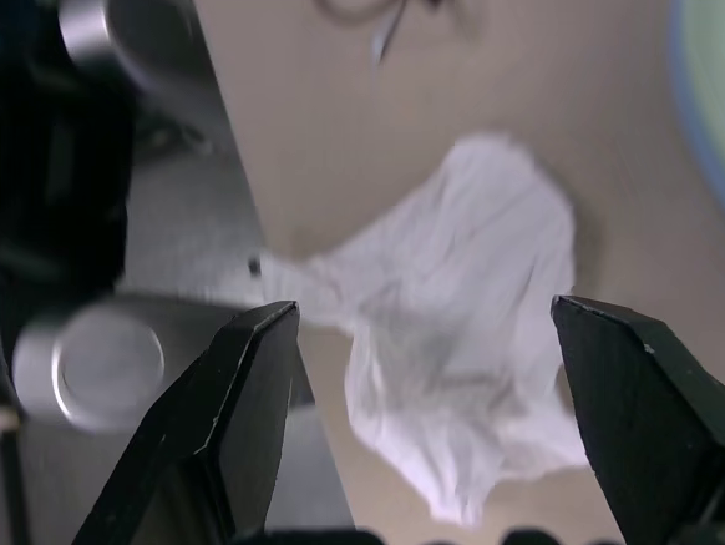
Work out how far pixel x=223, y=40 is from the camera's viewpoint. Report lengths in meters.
0.183 meters

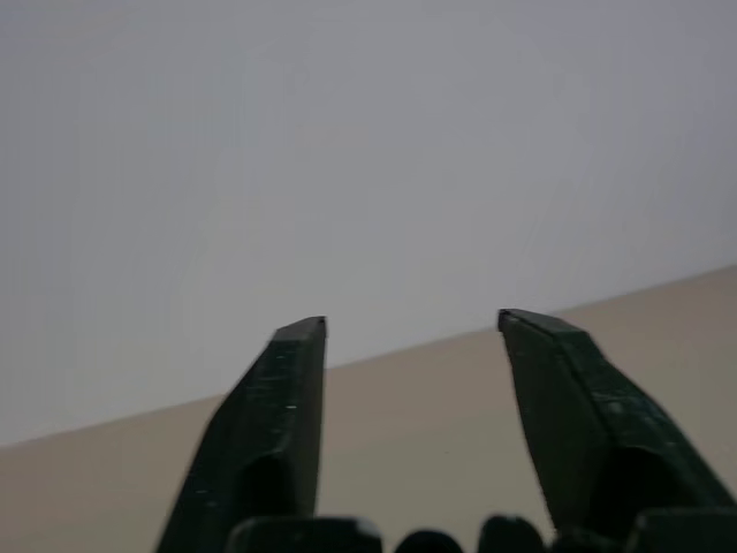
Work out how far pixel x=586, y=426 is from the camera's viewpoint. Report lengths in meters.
0.066 meters

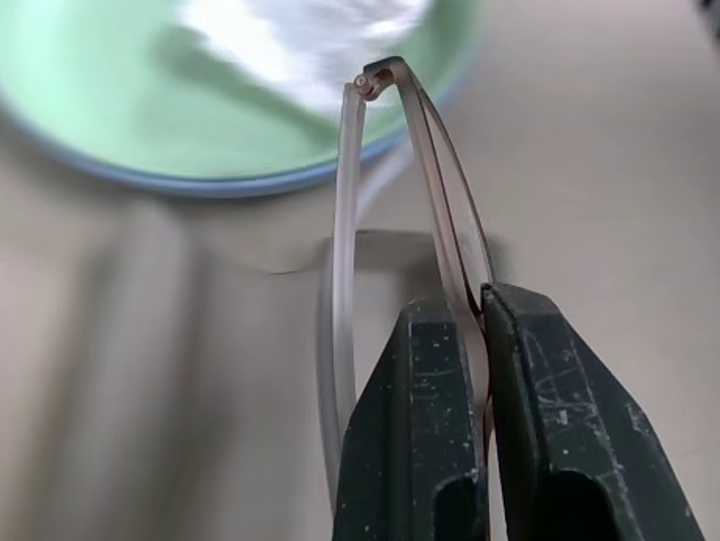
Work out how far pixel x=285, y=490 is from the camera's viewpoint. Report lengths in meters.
0.173 meters

